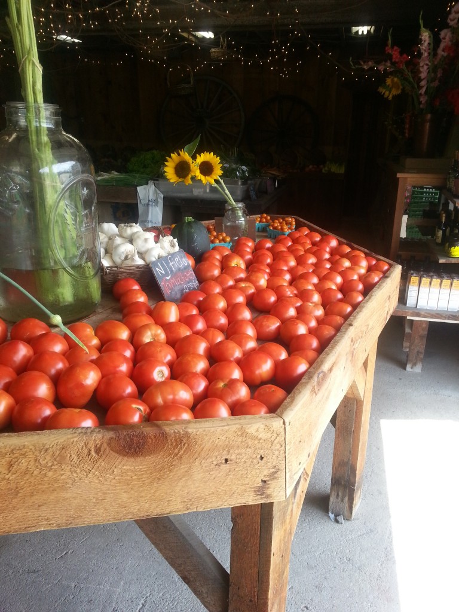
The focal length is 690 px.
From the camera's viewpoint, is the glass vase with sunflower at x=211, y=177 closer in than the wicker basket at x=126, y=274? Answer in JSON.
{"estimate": false}
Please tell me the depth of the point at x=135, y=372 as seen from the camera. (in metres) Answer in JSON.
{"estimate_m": 1.448}
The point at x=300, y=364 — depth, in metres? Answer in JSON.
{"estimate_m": 1.475}
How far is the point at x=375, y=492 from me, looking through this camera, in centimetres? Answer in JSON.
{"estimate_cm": 229.6}
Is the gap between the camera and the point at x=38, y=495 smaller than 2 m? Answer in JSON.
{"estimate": true}
